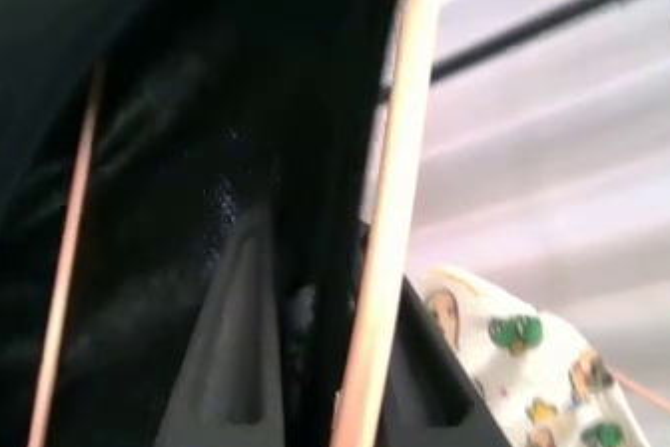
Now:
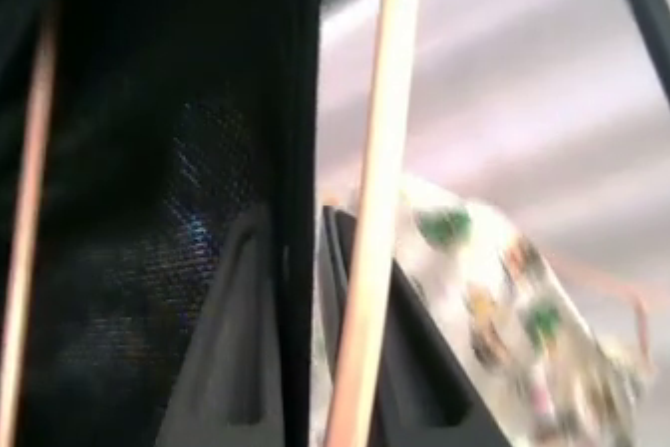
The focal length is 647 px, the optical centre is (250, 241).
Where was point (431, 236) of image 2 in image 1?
[500, 340]
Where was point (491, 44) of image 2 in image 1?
[559, 142]
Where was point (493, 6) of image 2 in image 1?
[565, 106]
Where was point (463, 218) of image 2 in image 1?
[534, 327]
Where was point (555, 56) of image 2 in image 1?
[624, 162]
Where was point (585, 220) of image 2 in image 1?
[642, 330]
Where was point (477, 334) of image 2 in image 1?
[533, 441]
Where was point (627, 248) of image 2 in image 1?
out of view
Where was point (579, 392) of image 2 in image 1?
out of view
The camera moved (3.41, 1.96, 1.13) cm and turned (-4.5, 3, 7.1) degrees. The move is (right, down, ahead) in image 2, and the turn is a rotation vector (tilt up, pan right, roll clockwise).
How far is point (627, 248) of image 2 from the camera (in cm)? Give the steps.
Same point in image 1: out of view, so can't triangulate
Depth by eye: about 99.8 cm
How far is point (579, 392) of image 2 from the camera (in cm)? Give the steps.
Same point in image 1: out of view, so can't triangulate
Depth by eye: about 57.2 cm
